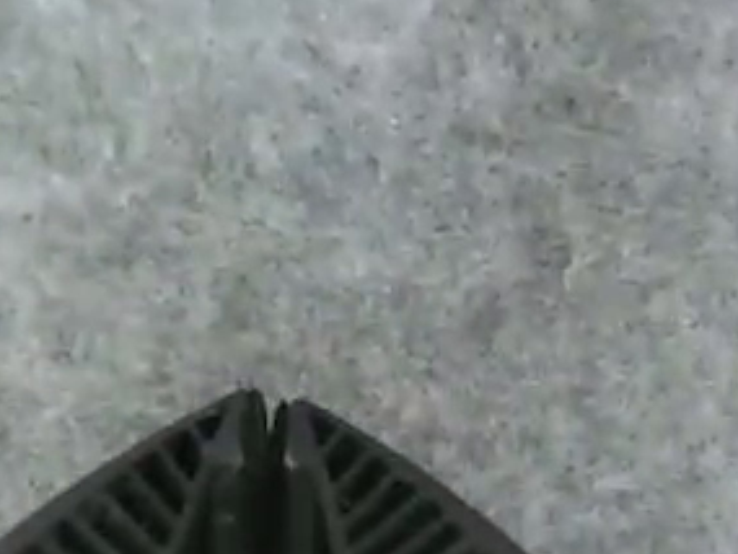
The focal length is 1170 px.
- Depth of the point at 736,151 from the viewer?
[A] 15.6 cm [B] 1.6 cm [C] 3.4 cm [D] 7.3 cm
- A
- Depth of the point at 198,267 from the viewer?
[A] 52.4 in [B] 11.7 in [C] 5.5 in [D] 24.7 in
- C
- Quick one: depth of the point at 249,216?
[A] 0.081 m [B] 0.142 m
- B
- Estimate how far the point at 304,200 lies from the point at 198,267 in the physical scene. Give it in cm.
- 1.5 cm.
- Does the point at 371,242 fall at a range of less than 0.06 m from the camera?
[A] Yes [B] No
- B
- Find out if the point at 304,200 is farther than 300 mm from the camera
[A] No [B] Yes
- A
